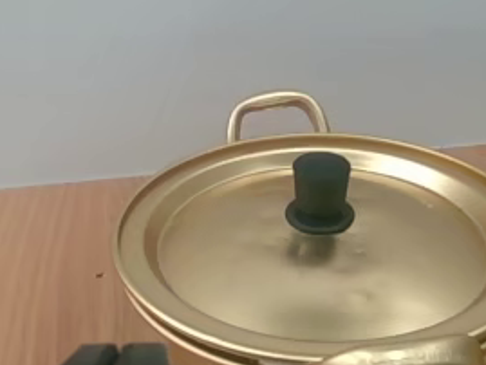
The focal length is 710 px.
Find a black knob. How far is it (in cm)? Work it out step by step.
Position in the image: (320, 208)
Edge pixels: (319, 152), (319, 233)
Apparent size = 233 - 152 = 81 px
True size: about 3.3 cm
Depth = focal length * true size / apparent size = 710 * 3.3 / 81 = 28.9 cm
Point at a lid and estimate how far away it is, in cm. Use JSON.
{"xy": [288, 248], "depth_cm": 27.7}
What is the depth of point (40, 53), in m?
0.454
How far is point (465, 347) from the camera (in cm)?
21.0
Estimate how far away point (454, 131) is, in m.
0.501
